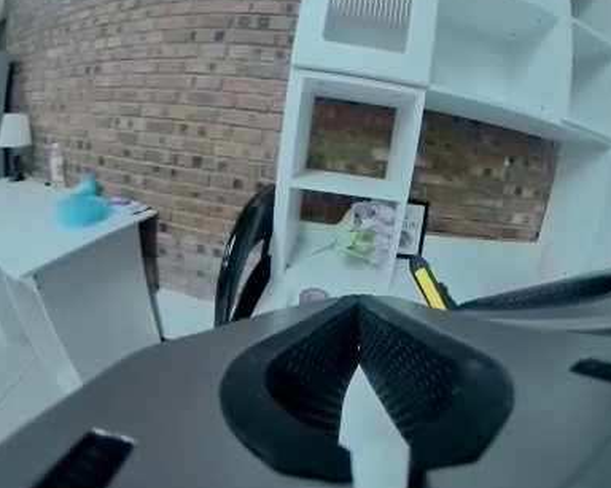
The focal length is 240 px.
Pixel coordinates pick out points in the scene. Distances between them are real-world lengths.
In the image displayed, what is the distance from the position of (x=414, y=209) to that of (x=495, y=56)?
0.612m

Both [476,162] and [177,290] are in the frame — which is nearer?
[476,162]

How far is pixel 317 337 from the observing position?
0.083 m

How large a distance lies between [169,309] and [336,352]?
1.279m

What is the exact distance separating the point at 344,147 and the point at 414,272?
0.705 m

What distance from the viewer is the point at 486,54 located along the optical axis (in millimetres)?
479

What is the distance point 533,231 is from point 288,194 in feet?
3.414

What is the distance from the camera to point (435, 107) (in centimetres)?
55.2

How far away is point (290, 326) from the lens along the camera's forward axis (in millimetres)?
85

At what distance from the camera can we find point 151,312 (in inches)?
43.02

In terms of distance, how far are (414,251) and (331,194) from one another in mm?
347

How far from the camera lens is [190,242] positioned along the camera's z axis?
100.2 cm

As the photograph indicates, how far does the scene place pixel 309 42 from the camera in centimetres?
37.8

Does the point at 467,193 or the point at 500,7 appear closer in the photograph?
the point at 500,7

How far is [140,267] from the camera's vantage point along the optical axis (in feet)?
3.172

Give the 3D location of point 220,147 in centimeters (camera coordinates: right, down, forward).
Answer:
(-31.7, -33.3, 81.7)

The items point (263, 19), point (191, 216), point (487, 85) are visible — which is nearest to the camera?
point (487, 85)

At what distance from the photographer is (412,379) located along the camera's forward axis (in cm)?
7.3

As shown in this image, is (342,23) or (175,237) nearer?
(342,23)

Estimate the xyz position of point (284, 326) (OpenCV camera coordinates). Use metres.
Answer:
(-0.008, 0.028, 0.085)

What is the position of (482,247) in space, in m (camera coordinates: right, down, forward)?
(0.642, 0.044, 0.754)

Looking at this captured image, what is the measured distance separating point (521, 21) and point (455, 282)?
32.39 inches

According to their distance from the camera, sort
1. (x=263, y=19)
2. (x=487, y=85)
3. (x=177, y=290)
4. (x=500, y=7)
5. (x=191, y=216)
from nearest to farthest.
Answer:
1. (x=500, y=7)
2. (x=487, y=85)
3. (x=263, y=19)
4. (x=191, y=216)
5. (x=177, y=290)
